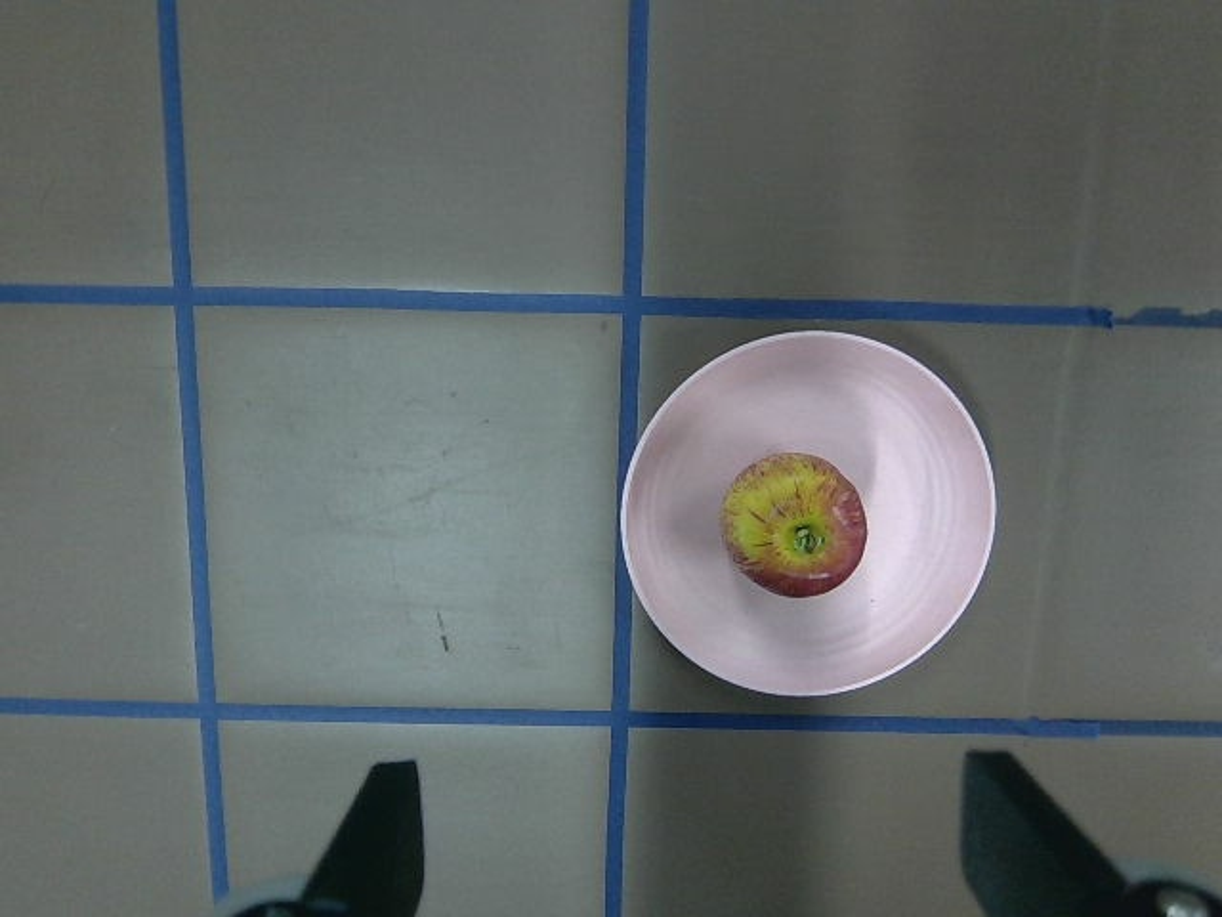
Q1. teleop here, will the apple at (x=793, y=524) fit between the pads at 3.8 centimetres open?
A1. no

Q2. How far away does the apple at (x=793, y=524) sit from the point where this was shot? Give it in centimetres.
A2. It's roughly 42.5 centimetres from the lens.

